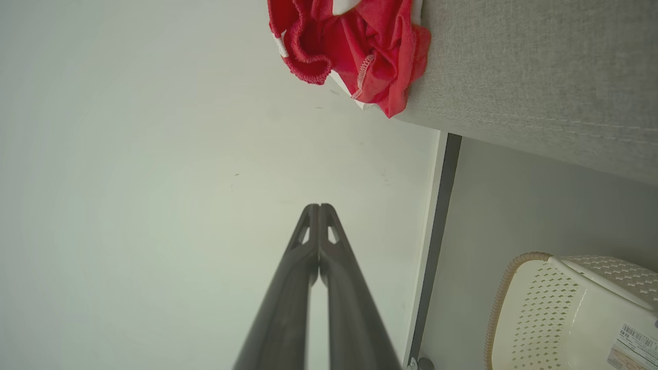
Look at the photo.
Q1. How far away from the viewer does the spot at x=102, y=43 sit?
A1. About 464 mm

Q2. Looking at this photo, what's the depth of the spot at x=381, y=17?
A2. About 201 mm

Q3. I'm trying to tell which is farther from the camera, the spot at x=261, y=264 or the spot at x=549, y=251.
A3. The spot at x=261, y=264

Q4. Please report the distance between the lens and the spot at x=601, y=259.
A4. About 334 mm

